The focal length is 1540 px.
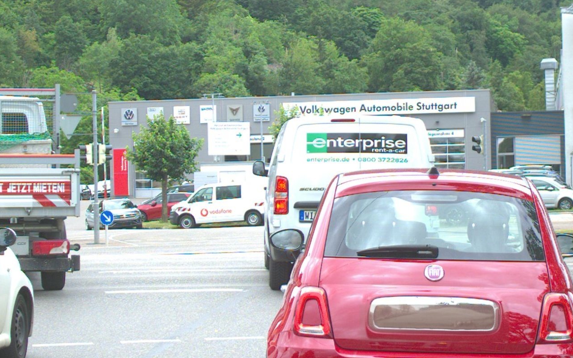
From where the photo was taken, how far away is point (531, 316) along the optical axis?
6.95 metres

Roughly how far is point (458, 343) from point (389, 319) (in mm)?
331

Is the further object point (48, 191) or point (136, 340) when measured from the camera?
point (48, 191)

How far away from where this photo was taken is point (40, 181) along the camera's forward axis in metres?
15.9

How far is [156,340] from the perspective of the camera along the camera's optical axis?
12988 millimetres

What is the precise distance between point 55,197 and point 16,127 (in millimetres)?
2823

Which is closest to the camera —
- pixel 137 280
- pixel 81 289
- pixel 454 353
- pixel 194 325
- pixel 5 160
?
pixel 454 353

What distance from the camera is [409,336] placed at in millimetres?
6934

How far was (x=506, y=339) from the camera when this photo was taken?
677 cm

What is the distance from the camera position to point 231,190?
6786 cm

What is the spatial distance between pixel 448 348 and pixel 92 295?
10.4 m

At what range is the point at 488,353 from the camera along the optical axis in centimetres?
687

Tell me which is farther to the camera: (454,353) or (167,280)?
(167,280)

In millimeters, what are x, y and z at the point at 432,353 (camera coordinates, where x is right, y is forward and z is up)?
(641, 6757, -759)

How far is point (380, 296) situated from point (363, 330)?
0.62 feet

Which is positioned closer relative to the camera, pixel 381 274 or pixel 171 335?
pixel 381 274

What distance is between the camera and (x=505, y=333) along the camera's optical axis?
6.85 meters

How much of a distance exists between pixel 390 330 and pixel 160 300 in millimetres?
9744

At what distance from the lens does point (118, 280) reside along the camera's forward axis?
1913cm

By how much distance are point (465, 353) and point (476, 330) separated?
0.12 meters

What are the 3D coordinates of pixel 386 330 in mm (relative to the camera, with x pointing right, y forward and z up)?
(449, 6947, -677)

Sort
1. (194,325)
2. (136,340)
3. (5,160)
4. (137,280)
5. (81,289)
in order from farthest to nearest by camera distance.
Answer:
(137,280) > (81,289) > (5,160) > (194,325) > (136,340)

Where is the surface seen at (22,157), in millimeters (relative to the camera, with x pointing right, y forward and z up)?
(-3050, 17762, 250)
